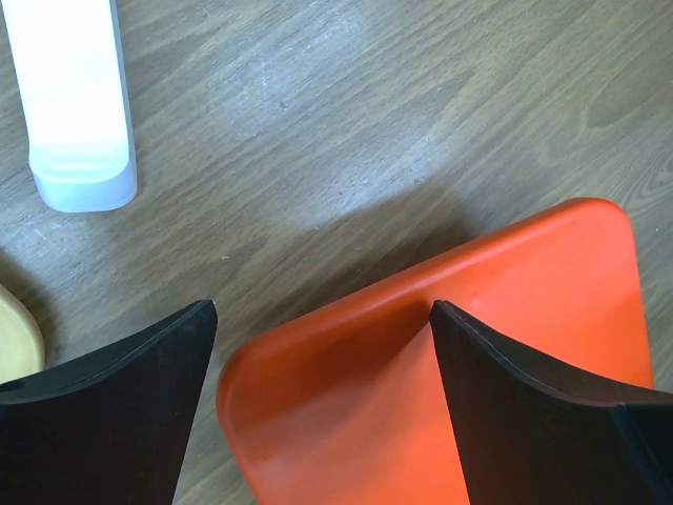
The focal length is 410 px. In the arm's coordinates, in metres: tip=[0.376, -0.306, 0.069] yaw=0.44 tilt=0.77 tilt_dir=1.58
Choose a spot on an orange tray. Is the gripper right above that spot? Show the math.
Orange tray: at (332, 412)
Going straight down, the gripper lands at: (321, 309)
Offset right in the picture: about 0.001 m
Offset up in the picture: about -0.036 m
Picture right, in the arm's axes = (cos(yaw), sin(yaw)) = (cos(0.44), sin(0.44)) = (0.905, 0.426)
Picture up, in the arm's axes = (-sin(yaw), cos(yaw)) = (-0.426, 0.905)
Move = offset right * picture right + offset up * picture up = 0.001 * (0.905, 0.426) + (-0.036) * (-0.426, 0.905) = (0.016, -0.032) m
Target = tip + move = (0.376, -0.306) + (0.016, -0.032) = (0.392, -0.338) m
Length of the move = sqrt(0.016^2 + (-0.032)^2) = 0.036 m
Lined up (within 0.02 m)? 0.036 >= 0.02, so no
